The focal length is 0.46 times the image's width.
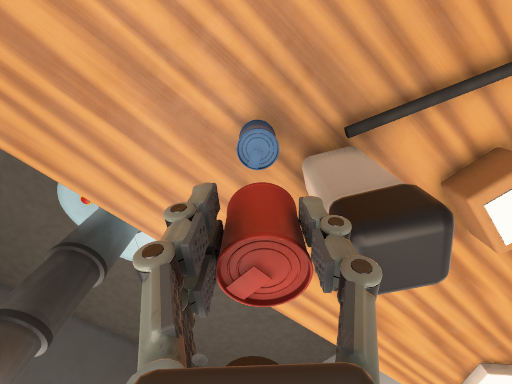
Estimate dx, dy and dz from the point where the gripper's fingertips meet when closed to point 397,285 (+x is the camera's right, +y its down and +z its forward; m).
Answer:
(0.110, 0.058, 0.049)

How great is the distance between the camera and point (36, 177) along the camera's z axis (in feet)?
3.866

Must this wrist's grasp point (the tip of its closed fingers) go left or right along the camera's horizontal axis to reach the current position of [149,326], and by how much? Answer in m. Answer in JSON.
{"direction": "left", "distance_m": 0.031}

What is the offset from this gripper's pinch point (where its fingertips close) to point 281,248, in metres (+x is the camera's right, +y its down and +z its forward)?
(0.011, 0.013, -0.020)

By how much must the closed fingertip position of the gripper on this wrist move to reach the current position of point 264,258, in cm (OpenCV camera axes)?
(0.2, 1.9, -1.7)

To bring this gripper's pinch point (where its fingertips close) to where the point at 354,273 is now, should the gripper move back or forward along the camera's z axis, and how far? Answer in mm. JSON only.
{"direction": "back", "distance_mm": 54}

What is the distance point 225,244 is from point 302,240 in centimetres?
4.1

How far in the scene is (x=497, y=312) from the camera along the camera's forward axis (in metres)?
0.512

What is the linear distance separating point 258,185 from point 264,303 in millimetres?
74

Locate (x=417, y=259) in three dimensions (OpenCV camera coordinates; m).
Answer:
(0.121, 0.050, 0.182)

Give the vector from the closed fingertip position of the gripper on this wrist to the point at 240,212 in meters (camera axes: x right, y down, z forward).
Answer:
(-0.011, -0.004, -0.002)

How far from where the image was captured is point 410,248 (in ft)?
0.581

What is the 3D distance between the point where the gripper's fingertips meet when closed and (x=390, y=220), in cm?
10.0

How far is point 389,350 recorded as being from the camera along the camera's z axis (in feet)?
1.863

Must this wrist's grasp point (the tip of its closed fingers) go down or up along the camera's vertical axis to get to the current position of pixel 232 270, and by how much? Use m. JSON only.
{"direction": "down", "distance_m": 0.027}

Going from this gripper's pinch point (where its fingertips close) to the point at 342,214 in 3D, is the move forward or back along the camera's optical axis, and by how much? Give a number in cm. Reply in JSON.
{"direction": "forward", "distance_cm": 5.1}

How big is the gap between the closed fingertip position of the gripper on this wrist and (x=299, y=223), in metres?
0.025

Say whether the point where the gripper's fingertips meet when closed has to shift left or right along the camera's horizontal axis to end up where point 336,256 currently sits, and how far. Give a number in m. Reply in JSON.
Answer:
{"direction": "right", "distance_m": 0.031}

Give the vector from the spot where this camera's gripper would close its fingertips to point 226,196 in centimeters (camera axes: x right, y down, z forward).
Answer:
(-4.9, -0.9, 24.2)

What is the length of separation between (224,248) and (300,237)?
41mm
